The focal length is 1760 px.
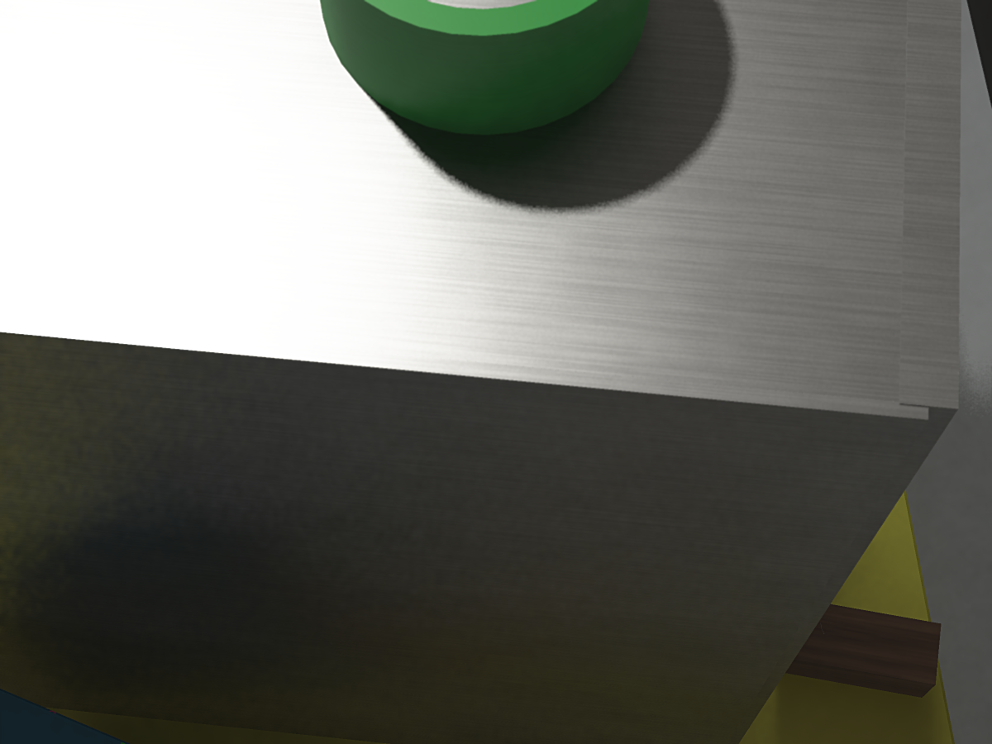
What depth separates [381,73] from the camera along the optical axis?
18.17 inches

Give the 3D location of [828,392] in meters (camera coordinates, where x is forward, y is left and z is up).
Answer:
(0.444, -0.084, -0.005)

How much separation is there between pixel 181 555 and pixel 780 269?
10.88 inches

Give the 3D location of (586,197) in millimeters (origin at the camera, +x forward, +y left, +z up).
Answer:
(466, -24, 46)

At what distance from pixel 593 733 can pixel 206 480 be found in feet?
1.214

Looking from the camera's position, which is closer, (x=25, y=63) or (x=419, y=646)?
(x=25, y=63)

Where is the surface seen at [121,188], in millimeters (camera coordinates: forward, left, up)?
(468, 99, 49)

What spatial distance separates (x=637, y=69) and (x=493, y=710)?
0.433 m

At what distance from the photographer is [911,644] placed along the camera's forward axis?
93.4 centimetres

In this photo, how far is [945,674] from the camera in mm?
1651

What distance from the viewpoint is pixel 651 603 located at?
63.0 centimetres

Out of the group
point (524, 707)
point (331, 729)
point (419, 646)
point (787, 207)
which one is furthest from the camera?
point (331, 729)

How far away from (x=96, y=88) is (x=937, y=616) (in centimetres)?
134.0

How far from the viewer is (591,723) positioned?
2.759 ft

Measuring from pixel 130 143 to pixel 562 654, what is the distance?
0.325 m

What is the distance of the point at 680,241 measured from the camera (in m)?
0.461

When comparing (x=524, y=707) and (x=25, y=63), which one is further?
(x=524, y=707)

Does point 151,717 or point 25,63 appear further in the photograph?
point 151,717

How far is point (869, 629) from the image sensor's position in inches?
36.91

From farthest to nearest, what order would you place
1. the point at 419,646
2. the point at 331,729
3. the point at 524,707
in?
the point at 331,729, the point at 524,707, the point at 419,646

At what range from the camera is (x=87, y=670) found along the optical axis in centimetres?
85.2

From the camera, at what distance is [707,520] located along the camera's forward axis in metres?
0.535

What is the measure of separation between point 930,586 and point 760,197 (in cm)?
129.0
